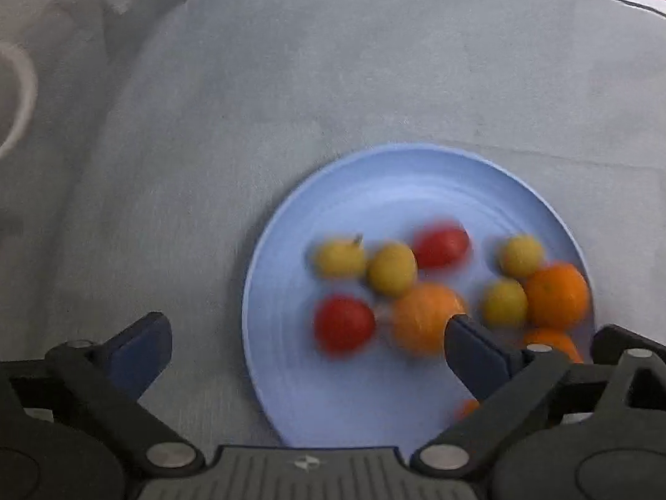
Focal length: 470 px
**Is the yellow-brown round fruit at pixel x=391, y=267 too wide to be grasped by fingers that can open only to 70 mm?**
No.

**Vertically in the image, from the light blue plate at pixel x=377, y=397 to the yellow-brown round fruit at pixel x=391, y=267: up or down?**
Up.

